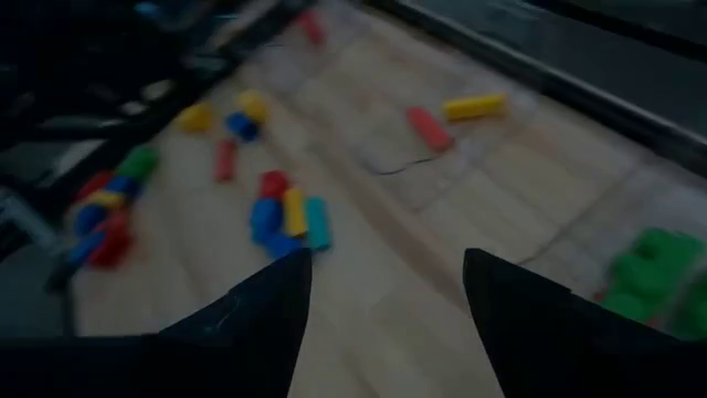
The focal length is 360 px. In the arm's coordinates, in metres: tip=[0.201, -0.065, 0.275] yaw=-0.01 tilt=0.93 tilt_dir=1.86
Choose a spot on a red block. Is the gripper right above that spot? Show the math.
Red block: pixel (438, 139)
Spot straight below the gripper: (476, 357)
Offset right in the image ~ -0.007 m
Offset up in the image ~ 0.254 m
Image right, in the arm's axes = (cos(yaw), sin(yaw)) = (cos(-0.01), sin(-0.01)) = (1.000, -0.010)
Image up, in the arm's axes = (-sin(yaw), cos(yaw)) = (0.010, 1.000)
Move = offset right * image right + offset up * image up = -0.007 * (1.000, -0.010) + 0.254 * (0.010, 1.000) = (-0.004, 0.254) m
New position = tip + move = (0.201, -0.065) + (-0.004, 0.254) = (0.197, 0.189) m
Length of the move = sqrt((-0.004)**2 + 0.254**2) = 0.254 m
Lined up (within 0.02 m)? 0.254 >= 0.02, so no
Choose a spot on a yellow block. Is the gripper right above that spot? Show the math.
Yellow block: pixel (472, 106)
Spot straight below the gripper: (476, 357)
Offset right in the image ~ 0.042 m
Offset up in the image ~ 0.288 m
Image right, in the arm's axes = (cos(yaw), sin(yaw)) = (cos(-0.01), sin(-0.01)) = (1.000, -0.010)
Image up, in the arm's axes = (-sin(yaw), cos(yaw)) = (0.010, 1.000)
Move = offset right * image right + offset up * image up = 0.042 * (1.000, -0.010) + 0.288 * (0.010, 1.000) = (0.045, 0.288) m
New position = tip + move = (0.201, -0.065) + (0.045, 0.288) = (0.246, 0.223) m
Length of the move = sqrt(0.045**2 + 0.288**2) = 0.291 m
Lined up (within 0.02 m)? 0.291 >= 0.02, so no
